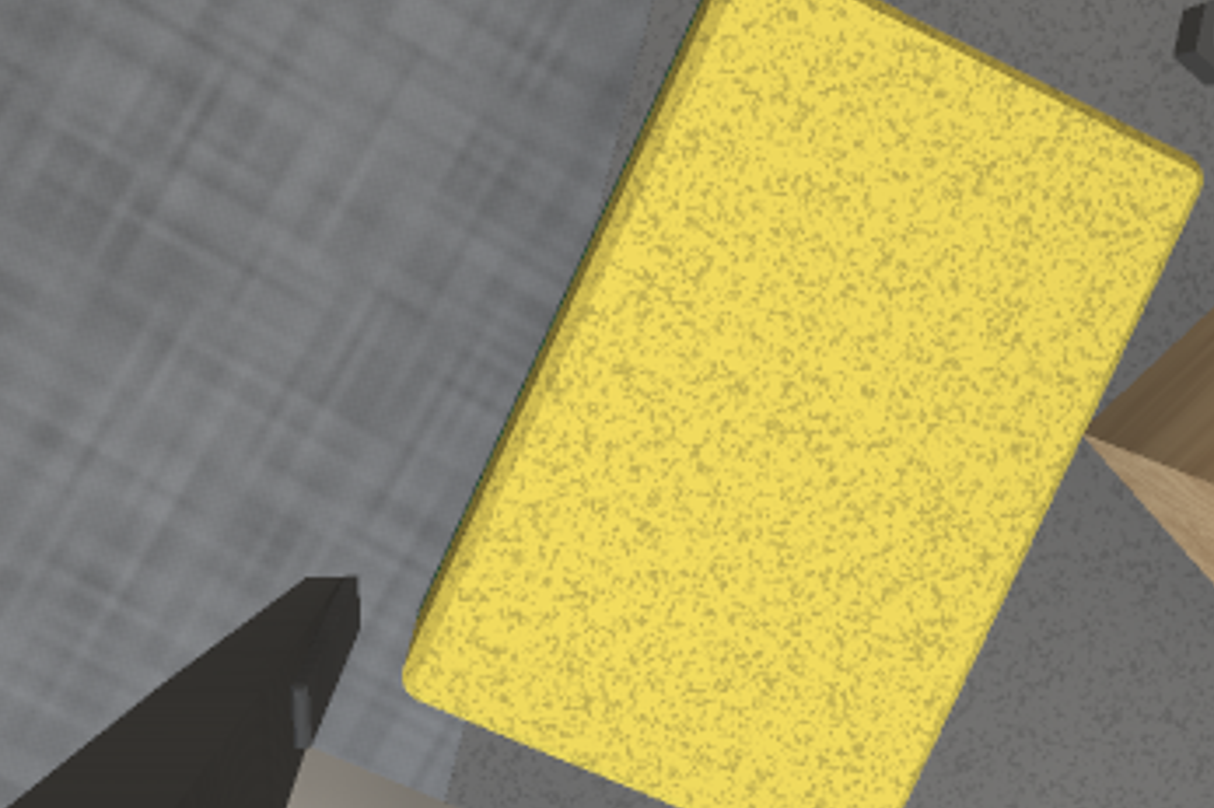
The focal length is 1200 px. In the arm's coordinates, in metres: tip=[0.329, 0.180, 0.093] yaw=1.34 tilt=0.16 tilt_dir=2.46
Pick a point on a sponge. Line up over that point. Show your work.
Sponge: pixel (799, 414)
Going straight down, the gripper lands at: (764, 545)
Offset right in the image: about 0.005 m
Offset up in the image: about 0.018 m
Image right, in the arm's axes = (cos(yaw), sin(yaw)) = (cos(1.34), sin(1.34)) = (0.229, 0.973)
Image up, in the arm's axes = (-sin(yaw), cos(yaw)) = (-0.973, 0.229)
Move = offset right * image right + offset up * image up = 0.005 * (0.229, 0.973) + 0.018 * (-0.973, 0.229) = (-0.016, 0.009) m
Goal = tip + move = (0.329, 0.180) + (-0.016, 0.009) = (0.313, 0.189) m
Distance to move = sqrt((-0.016)^2 + 0.009^2) = 0.018 m
Already lined up (within 0.02 m)? 0.018 < 0.02, so yes
